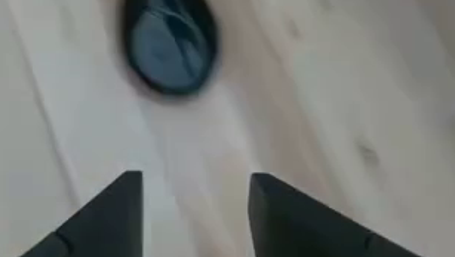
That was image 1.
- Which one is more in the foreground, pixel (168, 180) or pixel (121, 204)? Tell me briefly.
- Pixel (121, 204), by the look of it.
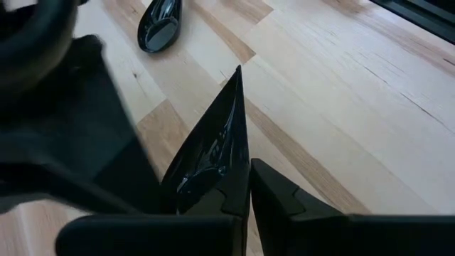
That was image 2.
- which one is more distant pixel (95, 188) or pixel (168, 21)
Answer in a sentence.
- Pixel (168, 21) is the more distant one.
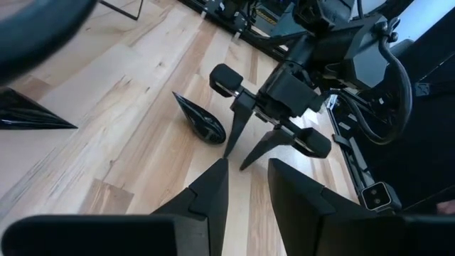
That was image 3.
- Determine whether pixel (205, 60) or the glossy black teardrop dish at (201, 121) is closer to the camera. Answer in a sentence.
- The glossy black teardrop dish at (201, 121) is the nearer one.
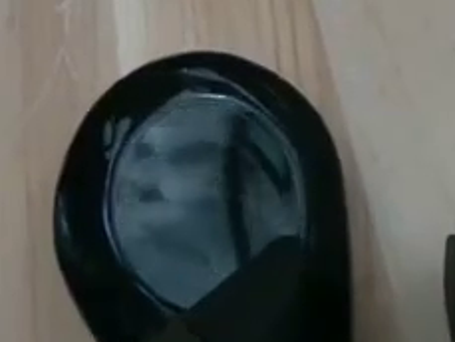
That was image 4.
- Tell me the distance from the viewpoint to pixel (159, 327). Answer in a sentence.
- The camera is 10.9cm from pixel (159, 327).
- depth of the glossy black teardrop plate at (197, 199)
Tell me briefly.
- 11.5cm or so.
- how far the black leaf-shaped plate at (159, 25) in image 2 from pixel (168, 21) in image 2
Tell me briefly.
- Best guess: 1.1cm.
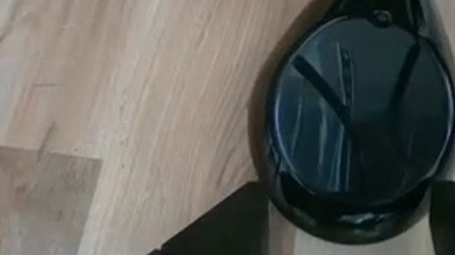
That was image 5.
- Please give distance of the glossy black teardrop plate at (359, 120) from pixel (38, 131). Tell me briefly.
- Approximately 7.1cm.
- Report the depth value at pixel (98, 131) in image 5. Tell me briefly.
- About 12.6cm from the camera.
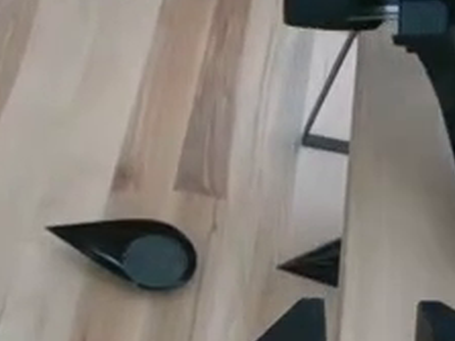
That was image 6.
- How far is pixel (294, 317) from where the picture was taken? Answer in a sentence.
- It's roughly 9.5cm from the lens.
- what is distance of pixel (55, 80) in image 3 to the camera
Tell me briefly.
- 26.8cm or so.
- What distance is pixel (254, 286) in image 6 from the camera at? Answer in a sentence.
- That's 46.5cm.
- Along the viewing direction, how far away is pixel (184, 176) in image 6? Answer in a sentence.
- Its depth is about 50.0cm.
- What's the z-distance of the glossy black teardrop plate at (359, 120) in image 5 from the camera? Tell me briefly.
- Maybe 11.1cm.
